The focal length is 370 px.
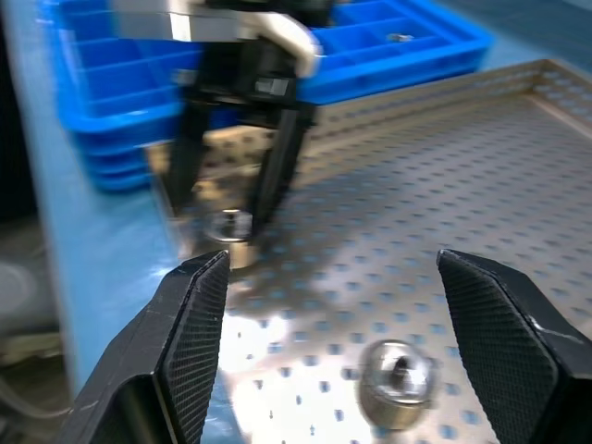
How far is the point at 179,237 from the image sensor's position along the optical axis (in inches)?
8.82

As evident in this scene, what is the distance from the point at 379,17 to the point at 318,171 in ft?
0.830

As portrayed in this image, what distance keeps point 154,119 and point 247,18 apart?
9.0 cm

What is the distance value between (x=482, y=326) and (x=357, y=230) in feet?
0.560

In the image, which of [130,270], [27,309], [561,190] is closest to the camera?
[130,270]

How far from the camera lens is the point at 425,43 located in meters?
0.375

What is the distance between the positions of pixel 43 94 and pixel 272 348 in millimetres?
316

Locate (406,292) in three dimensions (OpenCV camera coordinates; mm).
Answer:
(70, 42, 221)

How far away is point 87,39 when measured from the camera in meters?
0.364

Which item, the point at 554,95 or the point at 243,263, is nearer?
the point at 243,263

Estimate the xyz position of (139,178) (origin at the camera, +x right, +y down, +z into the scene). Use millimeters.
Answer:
(-105, -31, 250)

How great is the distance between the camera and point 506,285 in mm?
74

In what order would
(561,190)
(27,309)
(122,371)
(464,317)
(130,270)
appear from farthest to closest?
1. (27,309)
2. (561,190)
3. (130,270)
4. (464,317)
5. (122,371)

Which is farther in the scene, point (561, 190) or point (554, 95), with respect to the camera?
point (554, 95)

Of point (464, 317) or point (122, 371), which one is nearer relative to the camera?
point (122, 371)

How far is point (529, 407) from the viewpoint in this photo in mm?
64

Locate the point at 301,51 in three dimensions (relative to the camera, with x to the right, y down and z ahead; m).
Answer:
(0.005, -0.087, 0.182)

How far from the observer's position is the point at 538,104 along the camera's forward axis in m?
0.368

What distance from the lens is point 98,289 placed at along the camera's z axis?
212mm

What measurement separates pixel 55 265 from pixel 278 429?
166mm

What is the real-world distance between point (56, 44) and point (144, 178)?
5.61 inches

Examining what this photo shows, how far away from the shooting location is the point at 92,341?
192 millimetres

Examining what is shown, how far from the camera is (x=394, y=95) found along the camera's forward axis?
305mm
